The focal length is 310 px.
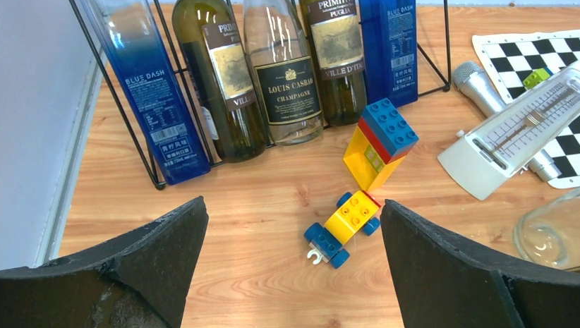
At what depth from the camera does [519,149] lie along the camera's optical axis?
1.231ft

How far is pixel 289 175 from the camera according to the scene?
1.495 feet

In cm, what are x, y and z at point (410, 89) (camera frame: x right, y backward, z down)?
(18.8, -47.2, -11.6)

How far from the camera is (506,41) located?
60.9 centimetres

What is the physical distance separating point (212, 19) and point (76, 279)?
1.161ft

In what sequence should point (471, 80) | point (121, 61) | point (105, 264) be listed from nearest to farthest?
1. point (105, 264)
2. point (121, 61)
3. point (471, 80)

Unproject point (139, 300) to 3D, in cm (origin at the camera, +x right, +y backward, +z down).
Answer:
(-4.2, -8.4, 3.8)

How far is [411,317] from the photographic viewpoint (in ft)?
0.360

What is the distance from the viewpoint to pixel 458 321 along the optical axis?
79mm

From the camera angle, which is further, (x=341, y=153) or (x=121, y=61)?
(x=341, y=153)

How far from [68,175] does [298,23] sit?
1.340 ft

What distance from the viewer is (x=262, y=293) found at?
0.380m

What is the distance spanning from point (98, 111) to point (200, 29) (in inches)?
10.05

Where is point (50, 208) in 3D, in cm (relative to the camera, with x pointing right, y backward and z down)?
(-35.5, -45.3, 6.6)

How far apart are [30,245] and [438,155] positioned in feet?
1.986

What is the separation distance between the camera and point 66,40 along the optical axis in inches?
20.67

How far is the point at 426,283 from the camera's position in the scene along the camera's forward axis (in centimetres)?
9.7

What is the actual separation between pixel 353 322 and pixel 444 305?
323 millimetres

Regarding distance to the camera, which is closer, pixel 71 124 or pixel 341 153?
pixel 341 153

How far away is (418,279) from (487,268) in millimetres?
37

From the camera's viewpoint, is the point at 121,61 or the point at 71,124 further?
the point at 71,124

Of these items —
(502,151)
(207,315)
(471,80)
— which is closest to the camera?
(207,315)

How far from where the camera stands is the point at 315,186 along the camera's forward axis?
1.473ft
